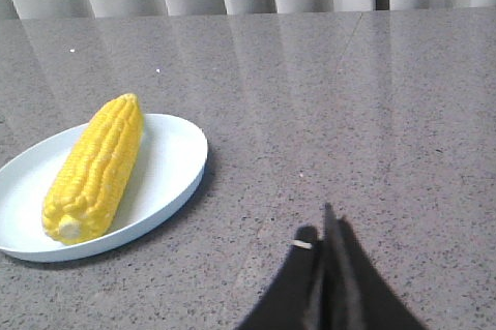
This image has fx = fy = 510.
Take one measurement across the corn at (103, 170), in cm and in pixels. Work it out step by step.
True size ≈ 5.0 cm
Edges: (69, 154), (126, 182)
Size in pixels = sqrt((126 - 69)^2 + (182 - 154)^2) = 64 px
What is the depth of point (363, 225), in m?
0.36
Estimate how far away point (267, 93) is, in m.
0.56
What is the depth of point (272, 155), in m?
0.45
